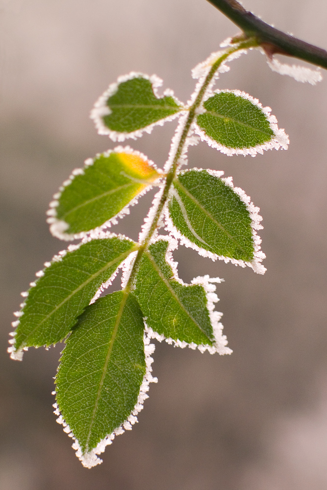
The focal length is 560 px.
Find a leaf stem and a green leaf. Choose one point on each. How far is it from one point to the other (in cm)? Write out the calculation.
Leaf stem: pixel (180, 153), depth: about 8.4 cm
Green leaf: pixel (102, 373), depth: about 7.9 cm
Offset in the image plane: about 3.4 cm
Depth offset = 8.4 - 7.9 = 0.5 cm
Total distance = sqrt(offset in the image plane^2 + depth offset^2) = sqrt(3.4^2 + 0.5^2) = 3.4 cm
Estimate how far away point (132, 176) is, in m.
0.077
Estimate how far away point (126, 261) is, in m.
0.084
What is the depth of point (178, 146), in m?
0.084
